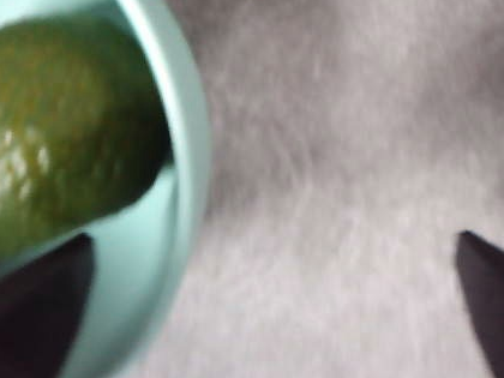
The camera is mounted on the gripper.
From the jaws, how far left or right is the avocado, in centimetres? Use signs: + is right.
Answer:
-4.6
